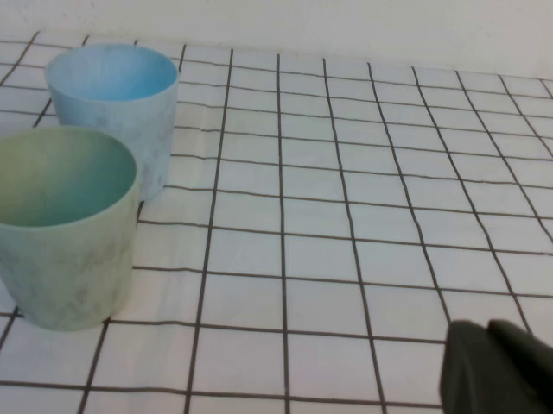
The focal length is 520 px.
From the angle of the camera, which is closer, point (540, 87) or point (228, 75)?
point (228, 75)

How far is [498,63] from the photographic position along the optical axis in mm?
583

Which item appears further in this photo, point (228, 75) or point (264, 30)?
point (264, 30)

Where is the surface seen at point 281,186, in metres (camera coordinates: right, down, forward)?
(0.005, -0.024, 0.389)

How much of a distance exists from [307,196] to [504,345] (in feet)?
0.940

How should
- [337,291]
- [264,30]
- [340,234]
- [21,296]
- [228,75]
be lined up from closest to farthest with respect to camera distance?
[21,296]
[337,291]
[340,234]
[228,75]
[264,30]

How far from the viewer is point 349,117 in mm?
477

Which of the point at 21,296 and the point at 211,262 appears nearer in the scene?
the point at 21,296

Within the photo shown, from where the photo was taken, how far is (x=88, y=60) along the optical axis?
33.9cm

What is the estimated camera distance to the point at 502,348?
0.101m

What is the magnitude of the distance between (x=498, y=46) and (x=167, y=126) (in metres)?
0.413

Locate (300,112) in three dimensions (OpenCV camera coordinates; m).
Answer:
(0.023, -0.096, 0.473)

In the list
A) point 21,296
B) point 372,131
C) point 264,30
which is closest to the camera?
point 21,296

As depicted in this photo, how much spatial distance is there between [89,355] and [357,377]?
5.42 inches

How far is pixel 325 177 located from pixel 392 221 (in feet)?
0.211

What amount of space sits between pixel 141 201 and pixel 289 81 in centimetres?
22.6

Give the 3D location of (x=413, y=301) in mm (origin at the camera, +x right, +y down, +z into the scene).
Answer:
(84, 51, 320)

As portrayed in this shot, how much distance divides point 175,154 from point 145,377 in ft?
0.627

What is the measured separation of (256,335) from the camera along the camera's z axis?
287 mm

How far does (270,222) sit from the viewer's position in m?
0.359

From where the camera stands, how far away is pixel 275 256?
0.334 m

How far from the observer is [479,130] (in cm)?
48.7

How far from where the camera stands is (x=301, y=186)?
0.392m
